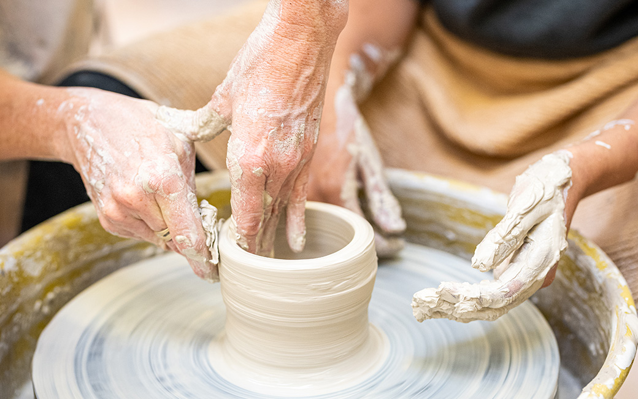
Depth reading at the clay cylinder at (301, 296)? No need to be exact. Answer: 482 mm
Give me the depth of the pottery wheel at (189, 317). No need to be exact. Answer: 583 mm
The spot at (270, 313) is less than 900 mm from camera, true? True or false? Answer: True
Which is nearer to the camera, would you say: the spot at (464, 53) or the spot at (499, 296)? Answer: The spot at (499, 296)
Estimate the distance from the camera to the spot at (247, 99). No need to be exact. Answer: 481 mm
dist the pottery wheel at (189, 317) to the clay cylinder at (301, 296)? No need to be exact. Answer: 130 mm
